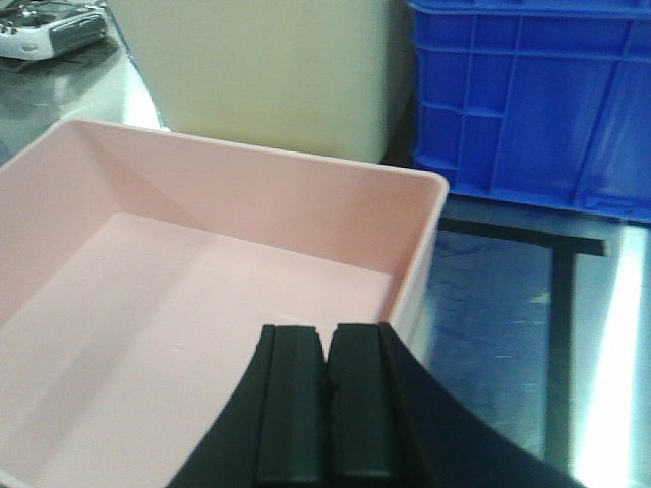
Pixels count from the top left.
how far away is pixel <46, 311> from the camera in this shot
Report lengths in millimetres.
397 millimetres

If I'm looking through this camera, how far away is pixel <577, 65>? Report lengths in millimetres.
333 millimetres

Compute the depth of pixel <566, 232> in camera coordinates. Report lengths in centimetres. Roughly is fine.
41 centimetres

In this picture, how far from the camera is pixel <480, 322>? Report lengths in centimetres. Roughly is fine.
36 centimetres

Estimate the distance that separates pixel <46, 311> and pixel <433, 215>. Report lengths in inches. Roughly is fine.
12 inches

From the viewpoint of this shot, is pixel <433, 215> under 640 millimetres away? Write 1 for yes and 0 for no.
1

